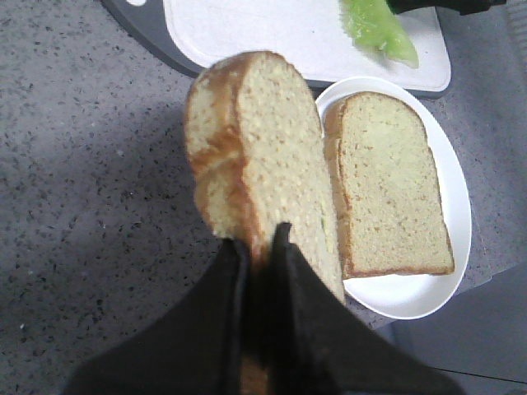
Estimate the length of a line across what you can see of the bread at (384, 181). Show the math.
Real span ≈ 13.8 cm
Opposite edges: (371, 92), (399, 273)
Apparent span = sqrt((399 - 371)^2 + (273 - 92)^2) = 183 px
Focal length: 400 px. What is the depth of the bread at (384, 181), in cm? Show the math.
Depth = focal length * real span / apparent span = 400 * 13.8 / 183 = 30.2 cm
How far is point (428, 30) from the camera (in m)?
0.421
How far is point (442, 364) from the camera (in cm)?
114.0
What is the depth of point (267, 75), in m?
0.139
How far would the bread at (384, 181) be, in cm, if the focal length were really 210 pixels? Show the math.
Depth = focal length * real span / apparent span = 210 * 13.8 / 183 = 15.8 cm
